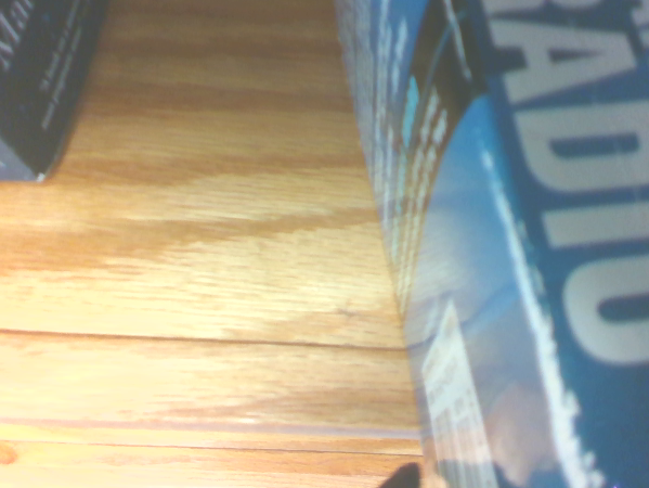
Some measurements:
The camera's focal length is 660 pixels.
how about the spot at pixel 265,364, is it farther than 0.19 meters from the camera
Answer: no
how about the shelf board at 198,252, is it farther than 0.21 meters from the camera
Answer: no
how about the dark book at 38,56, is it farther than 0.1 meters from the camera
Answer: yes
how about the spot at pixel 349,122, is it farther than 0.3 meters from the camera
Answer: no
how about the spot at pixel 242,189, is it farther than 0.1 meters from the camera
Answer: yes
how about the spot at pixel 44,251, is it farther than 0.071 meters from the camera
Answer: yes
